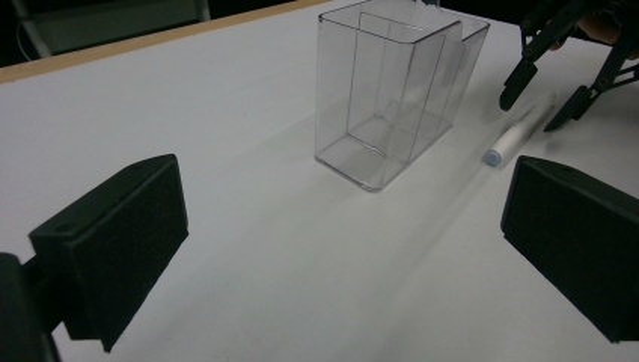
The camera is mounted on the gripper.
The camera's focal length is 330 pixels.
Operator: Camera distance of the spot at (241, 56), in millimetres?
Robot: 397mm.
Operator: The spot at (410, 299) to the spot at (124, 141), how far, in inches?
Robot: ~9.7in
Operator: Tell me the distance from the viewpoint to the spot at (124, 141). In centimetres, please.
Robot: Roughly 26.4cm from the viewpoint.
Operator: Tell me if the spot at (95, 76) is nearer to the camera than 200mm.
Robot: No.
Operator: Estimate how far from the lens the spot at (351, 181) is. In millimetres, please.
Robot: 237mm or so.
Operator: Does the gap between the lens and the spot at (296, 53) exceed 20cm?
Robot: Yes.
